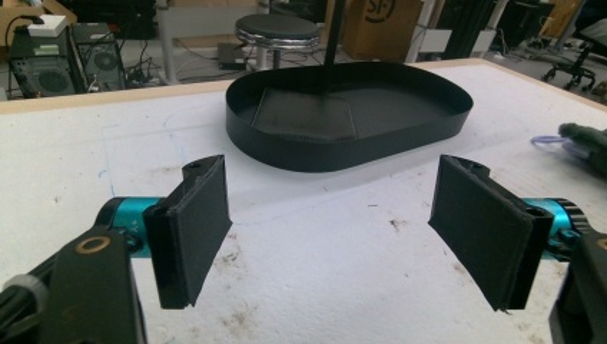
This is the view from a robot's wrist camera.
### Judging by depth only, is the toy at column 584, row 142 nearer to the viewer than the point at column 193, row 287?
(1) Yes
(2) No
2

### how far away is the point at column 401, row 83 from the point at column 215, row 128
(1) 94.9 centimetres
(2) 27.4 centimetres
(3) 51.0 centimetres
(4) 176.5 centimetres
2

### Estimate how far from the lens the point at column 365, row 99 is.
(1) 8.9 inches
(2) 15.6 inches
2

